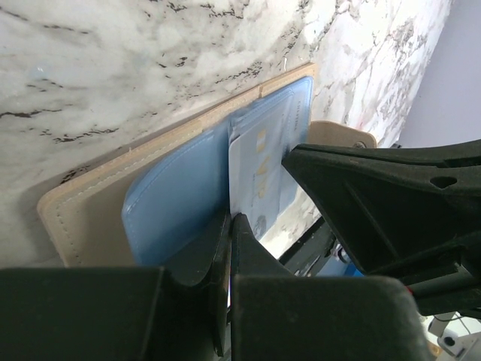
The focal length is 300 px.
**Which direction, right or left, would a robot push the card holder seen at <82, 218> to get it to the pale credit card seen at <259, 173>?**
right

**To get to the pale credit card seen at <259, 173>, which way along the depth axis does the card holder seen at <82, 218> move, closer to the camera or farther from it?**
farther

